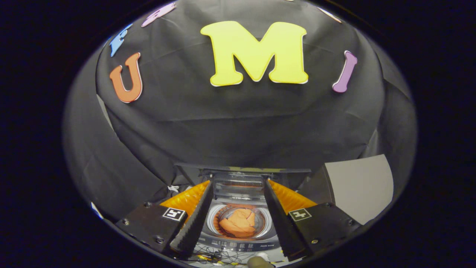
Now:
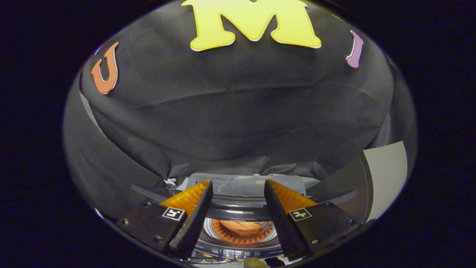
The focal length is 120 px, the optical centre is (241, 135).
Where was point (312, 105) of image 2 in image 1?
[301, 128]
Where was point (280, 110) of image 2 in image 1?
[274, 133]
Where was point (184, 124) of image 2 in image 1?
[196, 140]
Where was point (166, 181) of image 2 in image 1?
[169, 187]
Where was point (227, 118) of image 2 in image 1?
[232, 138]
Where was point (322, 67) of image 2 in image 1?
[310, 97]
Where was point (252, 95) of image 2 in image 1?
[252, 121]
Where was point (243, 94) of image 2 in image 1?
[245, 121]
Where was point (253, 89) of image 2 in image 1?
[253, 117]
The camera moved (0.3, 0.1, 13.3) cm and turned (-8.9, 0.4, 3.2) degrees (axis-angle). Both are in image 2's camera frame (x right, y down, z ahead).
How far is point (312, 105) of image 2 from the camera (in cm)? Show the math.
Same point in image 1: (301, 128)
Lens distortion: too large to triangulate
Depth by eye ≈ 42.9 cm
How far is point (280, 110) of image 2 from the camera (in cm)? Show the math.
Same point in image 1: (274, 133)
Lens distortion: too large to triangulate
Depth by eye ≈ 45.4 cm
